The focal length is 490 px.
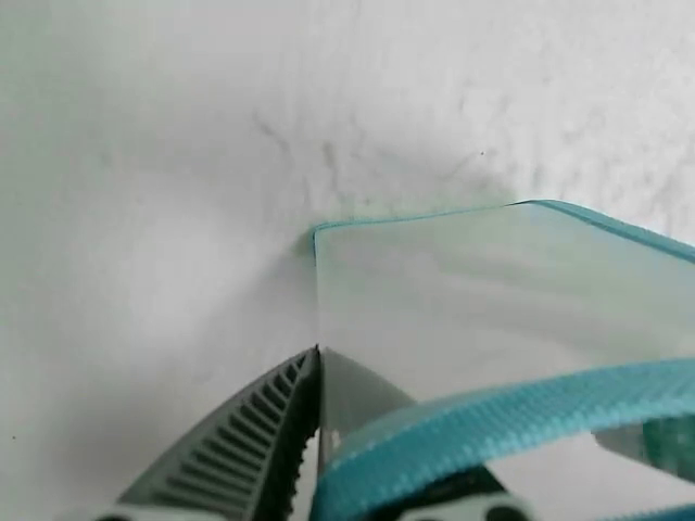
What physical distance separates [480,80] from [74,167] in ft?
0.733

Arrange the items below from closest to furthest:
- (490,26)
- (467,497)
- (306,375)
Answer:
(467,497) < (306,375) < (490,26)

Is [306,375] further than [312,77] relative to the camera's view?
No

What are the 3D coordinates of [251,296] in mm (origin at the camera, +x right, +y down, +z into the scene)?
(-53, 19, 268)

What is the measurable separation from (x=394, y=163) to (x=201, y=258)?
0.117 m

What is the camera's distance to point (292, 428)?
109mm

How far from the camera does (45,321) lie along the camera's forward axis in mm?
270

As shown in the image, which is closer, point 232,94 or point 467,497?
point 467,497

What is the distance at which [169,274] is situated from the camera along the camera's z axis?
26.8 cm

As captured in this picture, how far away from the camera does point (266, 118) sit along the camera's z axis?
264mm

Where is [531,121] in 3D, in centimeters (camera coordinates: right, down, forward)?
(9.8, -7.5, 26.4)

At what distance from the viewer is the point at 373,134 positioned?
10.41 inches

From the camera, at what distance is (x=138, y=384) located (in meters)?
0.271

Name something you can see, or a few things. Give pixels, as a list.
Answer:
- zip band [510,417]

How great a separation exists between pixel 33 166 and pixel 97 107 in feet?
0.155

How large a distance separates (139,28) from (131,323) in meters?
0.159

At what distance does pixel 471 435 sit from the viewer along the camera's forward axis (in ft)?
0.260

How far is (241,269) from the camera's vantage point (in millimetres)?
268
